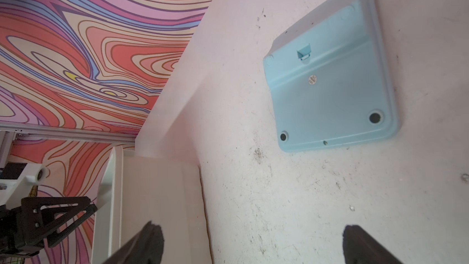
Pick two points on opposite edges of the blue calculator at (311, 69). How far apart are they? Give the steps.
Physical span ≈ 11.9 cm
Opposite edges: (266, 78), (386, 55)
Apparent span = √((386 - 266)² + (78 - 55)²) = 122 px
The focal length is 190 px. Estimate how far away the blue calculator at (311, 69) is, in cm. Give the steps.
Depth = focal length × physical span / apparent span = 190 × 11.9 / 122 = 18.5 cm
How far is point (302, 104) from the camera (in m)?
0.201
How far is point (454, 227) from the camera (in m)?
0.125
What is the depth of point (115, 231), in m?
0.232
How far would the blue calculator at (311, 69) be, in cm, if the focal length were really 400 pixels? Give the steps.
Depth = focal length × physical span / apparent span = 400 × 11.9 / 122 = 39.0 cm
